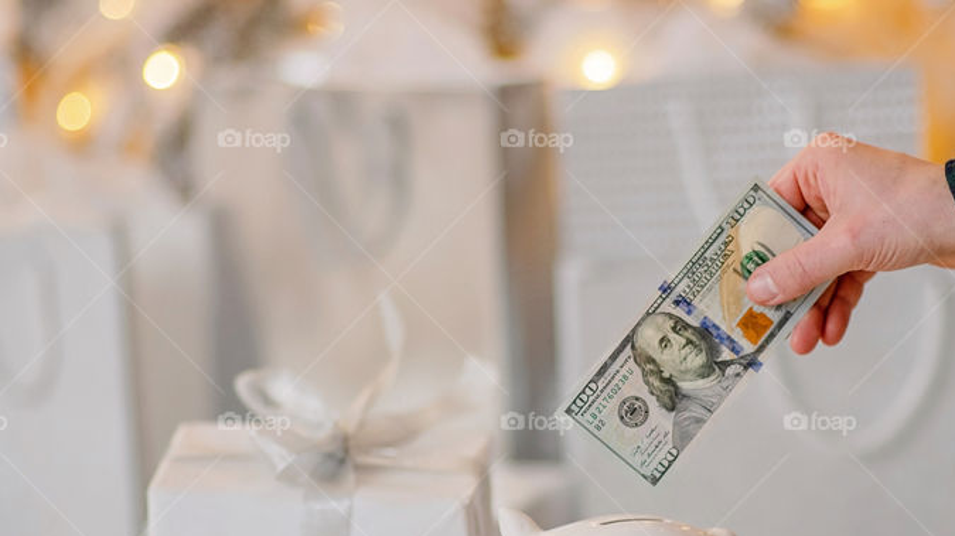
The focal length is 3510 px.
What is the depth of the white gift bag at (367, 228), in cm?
264.9
